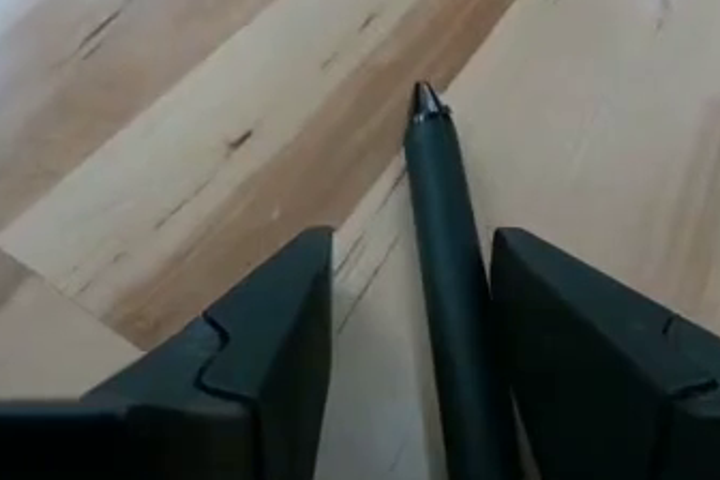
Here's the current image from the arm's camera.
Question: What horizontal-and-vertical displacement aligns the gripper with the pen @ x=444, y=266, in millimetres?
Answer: Right 3mm and down 0mm

